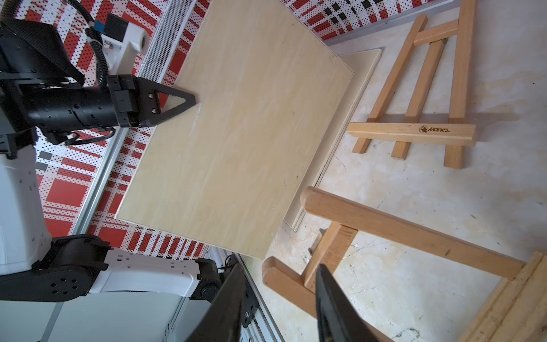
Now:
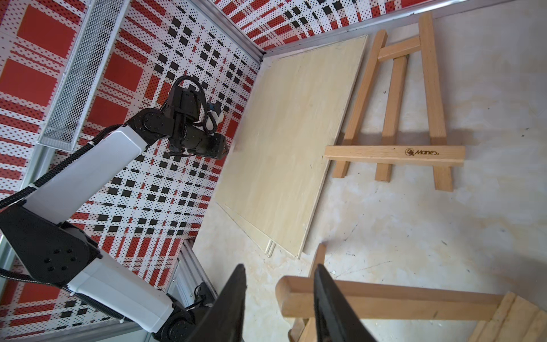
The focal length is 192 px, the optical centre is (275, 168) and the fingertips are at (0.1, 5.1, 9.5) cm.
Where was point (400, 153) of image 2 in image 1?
[414, 130]
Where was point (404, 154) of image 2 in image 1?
[418, 131]
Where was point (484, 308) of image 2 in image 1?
[506, 263]
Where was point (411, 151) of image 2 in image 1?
[425, 128]
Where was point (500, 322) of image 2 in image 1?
[524, 280]
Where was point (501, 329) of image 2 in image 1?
[524, 287]
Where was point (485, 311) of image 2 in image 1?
[506, 266]
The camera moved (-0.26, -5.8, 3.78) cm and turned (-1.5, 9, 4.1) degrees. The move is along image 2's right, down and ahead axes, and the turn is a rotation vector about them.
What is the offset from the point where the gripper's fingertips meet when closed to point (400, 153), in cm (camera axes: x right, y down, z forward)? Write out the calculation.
Same point in image 1: (414, 130)
Lens distortion: small
Corrected for the turn = (414, 130) rotated by (1.5, -9, -4.1) degrees = (370, 120)
Shift in y = 120 - 153 = -33 px
Pixels from centre = 120 - 168 = -48 px
Depth = (focal length * move down - pixels from centre * move ahead) / shift = (192 * (-5.8) - (-48) * 3.78) / (-33) = (-1113.6 - (-181.44)) / (-33) = -932.16 / (-33) = 28.2 cm
Right of the camera ≈ 18.5 cm
Down from the camera ≈ -2.0 cm
From the fingertips = (right, down, depth) - fingertips = (18.5, -2.0, 28.2) - (0.1, 5.1, 9.5) = (18.4, -7.1, 18.7) cm
If I closed now, would that point be between the fingertips? no
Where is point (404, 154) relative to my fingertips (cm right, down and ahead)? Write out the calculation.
Same point in image 1: (418, 131)
Lens distortion: small
Corrected for the turn = (418, 131) rotated by (1.5, -9, -4.1) degrees = (374, 121)
Shift in y = 121 - 154 = -33 px
Pixels from centre = 121 - 168 = -47 px
Depth = (focal length * move down - pixels from centre * move ahead) / shift = (192 * (-5.8) - (-47) * 3.78) / (-33) = (-1113.6 - (-177.66)) / (-33) = -935.94 / (-33) = 28.4 cm
Right of the camera ≈ 19.2 cm
Down from the camera ≈ -1.9 cm
From the fingertips = (right, down, depth) - fingertips = (19.2, -1.9, 28.4) - (0.1, 5.1, 9.5) = (19.1, -7.0, 18.9) cm
If I closed now, would that point be between the fingertips? no
